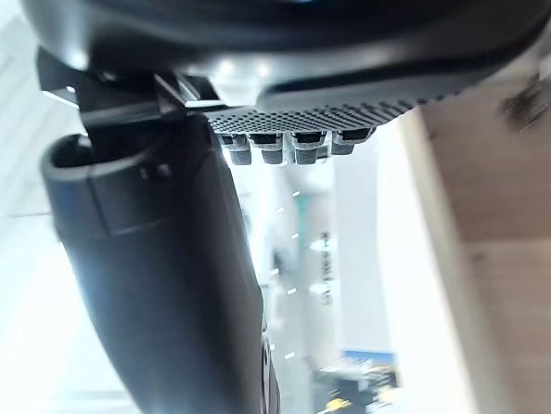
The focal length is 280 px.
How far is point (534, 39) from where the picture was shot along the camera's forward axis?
0.045 m

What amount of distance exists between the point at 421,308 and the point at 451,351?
0.211ft

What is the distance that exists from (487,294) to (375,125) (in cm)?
9.6

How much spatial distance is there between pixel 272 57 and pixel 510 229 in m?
0.148

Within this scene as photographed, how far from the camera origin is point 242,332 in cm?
7.0

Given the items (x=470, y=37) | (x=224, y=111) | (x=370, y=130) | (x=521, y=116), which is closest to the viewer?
(x=470, y=37)

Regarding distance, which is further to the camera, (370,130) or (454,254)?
(454,254)

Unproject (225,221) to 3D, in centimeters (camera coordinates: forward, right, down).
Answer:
(6.2, -1.1, 0.3)

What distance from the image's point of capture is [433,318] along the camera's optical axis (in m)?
0.159

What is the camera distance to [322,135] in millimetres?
106

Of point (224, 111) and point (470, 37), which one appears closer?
point (470, 37)

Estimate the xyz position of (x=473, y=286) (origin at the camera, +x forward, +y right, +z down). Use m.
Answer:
(0.125, 0.089, 0.036)

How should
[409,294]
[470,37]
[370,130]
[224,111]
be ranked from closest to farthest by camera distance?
[470,37] < [224,111] < [370,130] < [409,294]

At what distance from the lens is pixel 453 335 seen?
0.123 meters

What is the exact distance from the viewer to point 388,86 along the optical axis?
2.09 inches

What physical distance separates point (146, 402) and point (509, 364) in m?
0.129

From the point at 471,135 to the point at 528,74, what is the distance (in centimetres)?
8.5

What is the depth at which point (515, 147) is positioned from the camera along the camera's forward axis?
15.9 cm

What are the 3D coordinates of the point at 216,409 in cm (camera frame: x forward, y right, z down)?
(6.7, -1.4, 4.8)

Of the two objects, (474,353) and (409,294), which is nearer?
(474,353)

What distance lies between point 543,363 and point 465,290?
0.116 ft

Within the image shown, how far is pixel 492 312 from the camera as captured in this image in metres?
0.118

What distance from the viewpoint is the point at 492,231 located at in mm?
136
